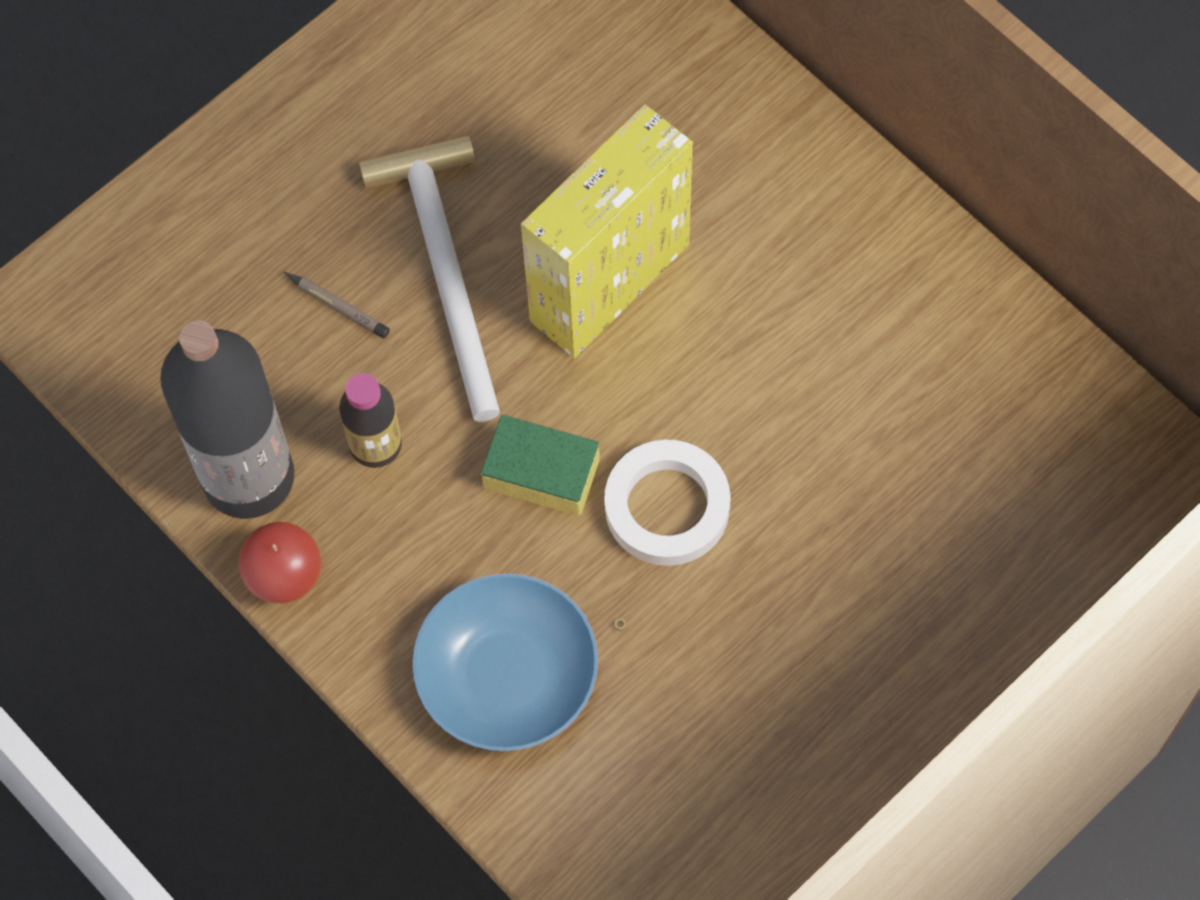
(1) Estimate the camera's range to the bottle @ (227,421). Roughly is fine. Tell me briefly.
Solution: Somewhere near 2.3 metres.
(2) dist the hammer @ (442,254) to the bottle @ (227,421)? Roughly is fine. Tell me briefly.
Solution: Approximately 0.4 metres.
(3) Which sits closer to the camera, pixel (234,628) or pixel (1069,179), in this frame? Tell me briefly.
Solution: Pixel (1069,179) is closer to the camera.
